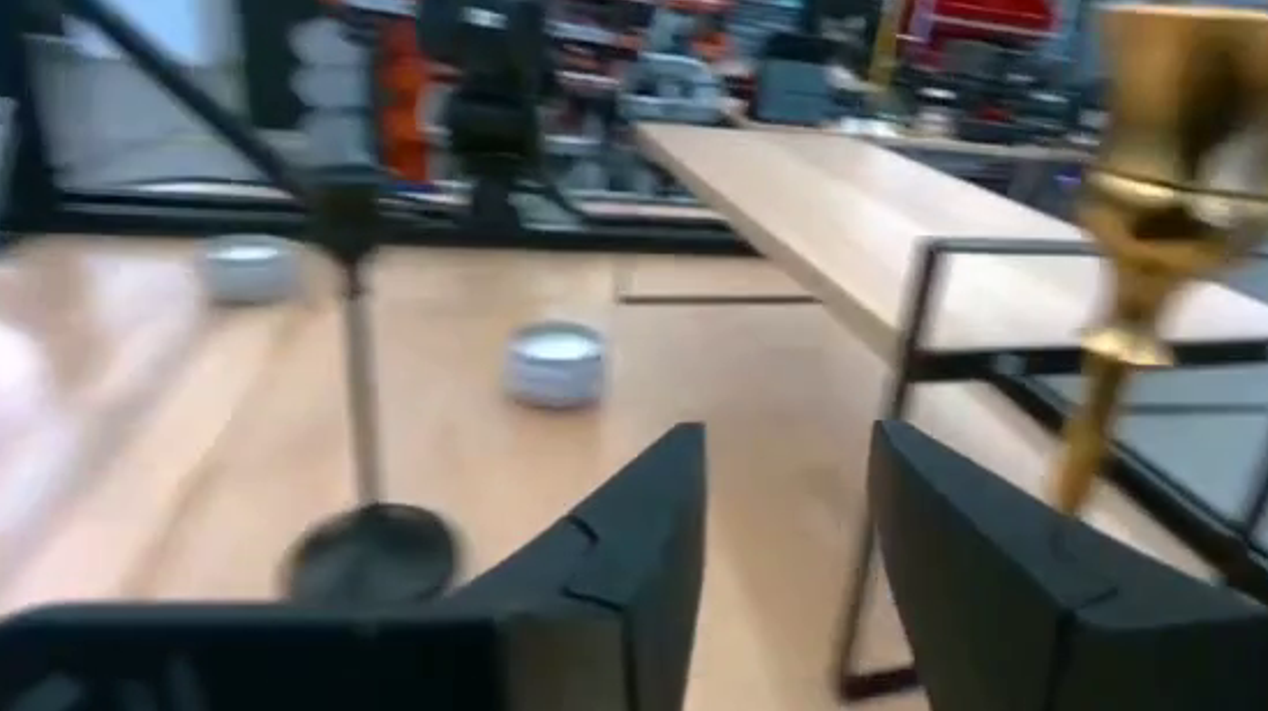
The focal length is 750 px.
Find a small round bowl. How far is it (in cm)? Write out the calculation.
Location: (555, 356)
Edge pixels: (506, 364), (603, 364)
Apparent size = 603 - 506 = 97 px
True size: about 5.7 cm
Depth = focal length * true size / apparent size = 750 * 5.7 / 97 = 44.1 cm
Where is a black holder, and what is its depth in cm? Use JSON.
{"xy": [375, 559], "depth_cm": 30.5}
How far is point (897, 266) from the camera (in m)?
0.30
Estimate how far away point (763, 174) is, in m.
0.44
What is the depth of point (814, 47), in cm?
226.9
